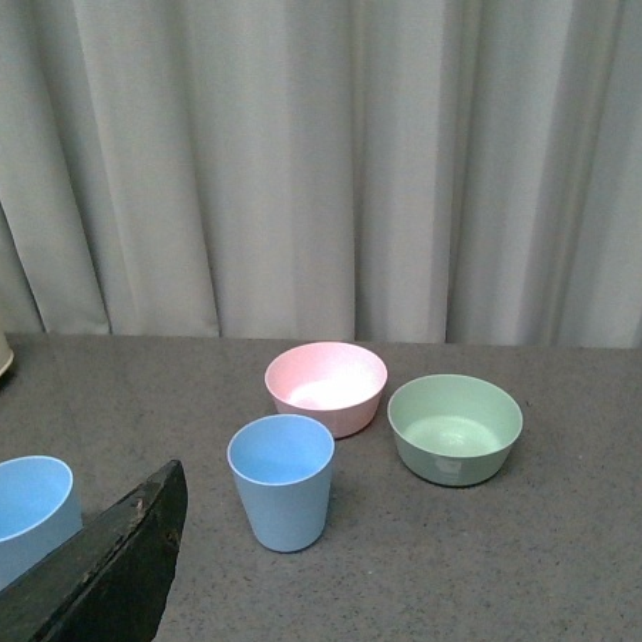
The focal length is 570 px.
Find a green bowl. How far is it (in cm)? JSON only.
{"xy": [456, 423], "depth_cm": 55.2}
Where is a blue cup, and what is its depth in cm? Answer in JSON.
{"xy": [13, 513], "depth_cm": 38.8}
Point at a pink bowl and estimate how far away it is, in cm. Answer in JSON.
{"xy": [329, 383], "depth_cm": 60.9}
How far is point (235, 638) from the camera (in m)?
0.369
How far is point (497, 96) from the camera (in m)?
0.591
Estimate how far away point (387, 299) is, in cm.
69.9
